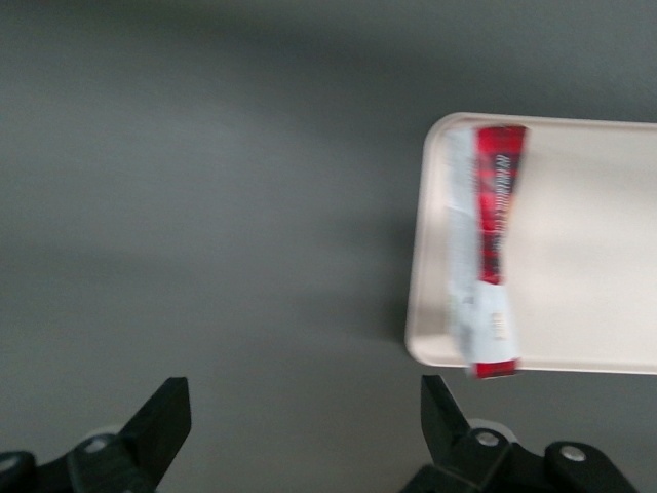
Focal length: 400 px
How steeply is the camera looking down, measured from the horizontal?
78 degrees

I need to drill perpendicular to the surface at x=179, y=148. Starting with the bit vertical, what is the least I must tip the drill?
0 degrees

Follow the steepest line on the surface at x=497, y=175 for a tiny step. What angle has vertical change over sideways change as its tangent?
12 degrees

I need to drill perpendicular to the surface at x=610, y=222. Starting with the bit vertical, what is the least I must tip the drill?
1 degree

